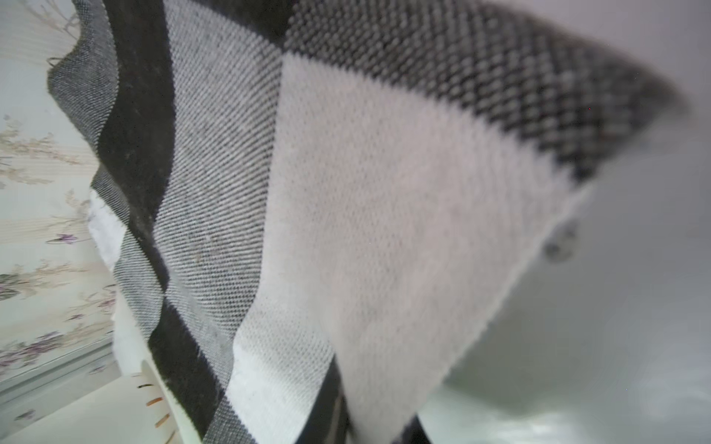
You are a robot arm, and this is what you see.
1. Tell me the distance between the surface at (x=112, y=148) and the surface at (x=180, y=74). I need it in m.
0.094
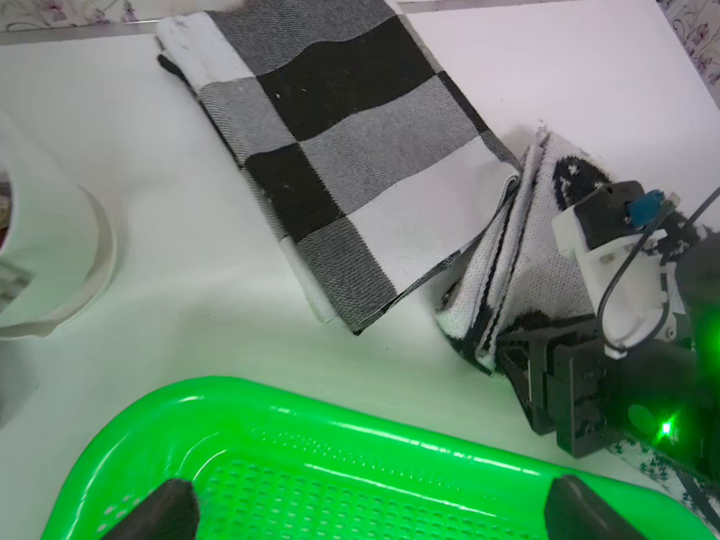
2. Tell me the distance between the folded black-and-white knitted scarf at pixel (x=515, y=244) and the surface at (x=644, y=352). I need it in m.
0.147
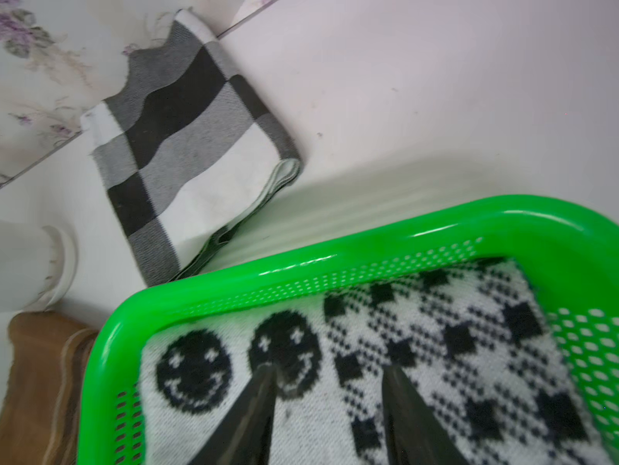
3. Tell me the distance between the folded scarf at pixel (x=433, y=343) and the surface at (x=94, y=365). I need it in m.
0.256
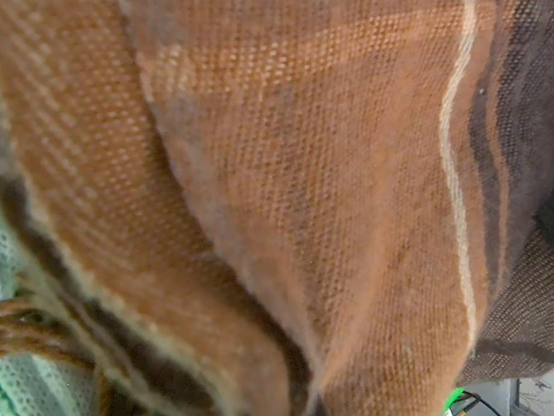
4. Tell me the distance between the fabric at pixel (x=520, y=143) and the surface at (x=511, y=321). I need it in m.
0.089
